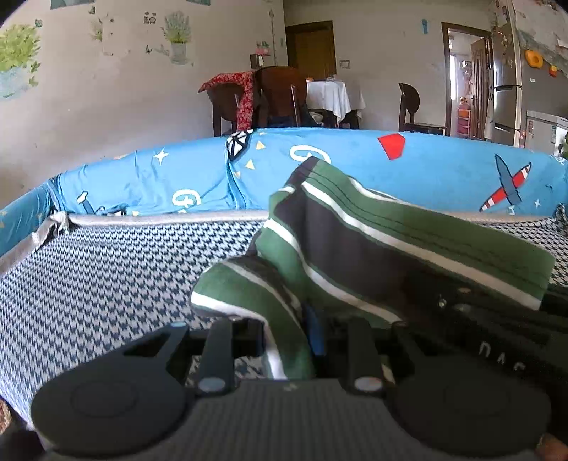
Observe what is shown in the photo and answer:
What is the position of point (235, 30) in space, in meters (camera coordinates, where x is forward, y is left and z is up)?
(1.845, 0.512, 2.019)

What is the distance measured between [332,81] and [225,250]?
69.65 inches

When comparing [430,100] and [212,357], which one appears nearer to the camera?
[212,357]

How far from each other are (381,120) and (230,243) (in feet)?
12.639

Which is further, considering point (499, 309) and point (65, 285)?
point (65, 285)

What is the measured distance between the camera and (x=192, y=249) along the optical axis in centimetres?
47.4

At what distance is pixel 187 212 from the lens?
0.589 meters

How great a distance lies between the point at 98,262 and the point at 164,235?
0.552 ft

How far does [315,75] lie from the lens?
3.578 m

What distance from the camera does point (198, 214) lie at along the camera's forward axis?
576mm

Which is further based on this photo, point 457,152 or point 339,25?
point 339,25

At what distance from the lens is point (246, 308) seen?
0.118 meters

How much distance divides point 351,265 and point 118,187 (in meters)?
0.694

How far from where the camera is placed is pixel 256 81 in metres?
1.403

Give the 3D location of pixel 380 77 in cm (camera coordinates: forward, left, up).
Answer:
(321.1, -135.6, 249.6)

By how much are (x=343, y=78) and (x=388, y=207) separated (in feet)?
13.811

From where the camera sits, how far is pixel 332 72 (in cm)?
347.1

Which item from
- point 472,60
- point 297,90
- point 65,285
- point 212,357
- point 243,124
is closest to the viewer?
point 212,357

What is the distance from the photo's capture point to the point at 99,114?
3.488 ft

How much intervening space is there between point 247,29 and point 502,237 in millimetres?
2943

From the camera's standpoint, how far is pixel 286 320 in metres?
0.123

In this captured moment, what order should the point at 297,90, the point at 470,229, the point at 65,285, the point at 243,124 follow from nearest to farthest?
the point at 470,229, the point at 65,285, the point at 297,90, the point at 243,124

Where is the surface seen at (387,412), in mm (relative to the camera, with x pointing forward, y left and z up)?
(49, -22, -38)
